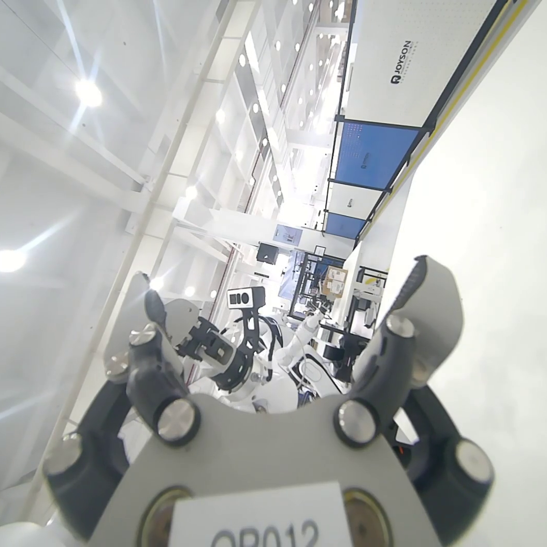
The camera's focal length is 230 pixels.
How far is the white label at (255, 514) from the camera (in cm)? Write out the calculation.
Actual span ≈ 3.4 cm
Endpoints: (173, 514), (345, 514)
Span in pixels = 345 - 173 = 172 px
Distance = focal length * actual span / span in pixels = 230 * 3.4 / 172 = 4.5 cm
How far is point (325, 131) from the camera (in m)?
5.293
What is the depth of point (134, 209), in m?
3.347
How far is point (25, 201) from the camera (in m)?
2.430
